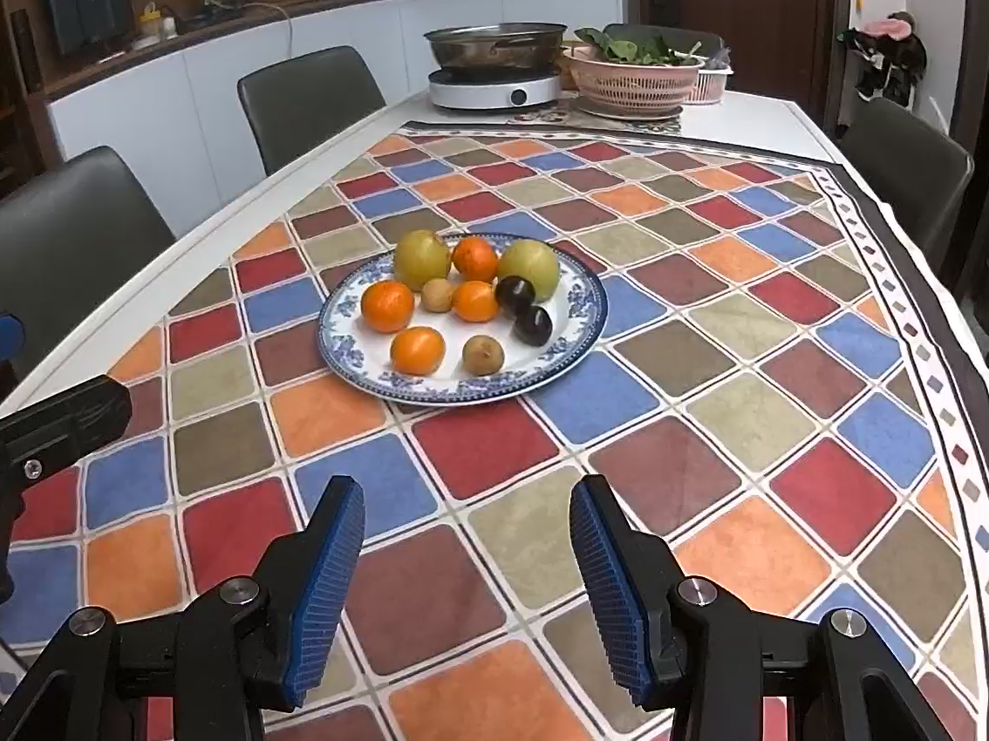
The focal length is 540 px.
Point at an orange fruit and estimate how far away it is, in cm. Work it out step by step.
Pixel: (388, 304)
Endpoints: (360, 306), (413, 306)
Span in the image = 413 - 360 = 53 px
True span ≈ 3.9 cm
Distance = focal length * true span / span in the image = 540 * 3.9 / 53 = 39.7 cm
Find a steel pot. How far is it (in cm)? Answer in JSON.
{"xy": [504, 44], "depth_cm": 78.0}
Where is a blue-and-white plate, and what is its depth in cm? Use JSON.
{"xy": [354, 351], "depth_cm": 37.5}
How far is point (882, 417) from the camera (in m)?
0.288
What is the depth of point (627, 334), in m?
0.381
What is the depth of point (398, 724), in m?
0.187
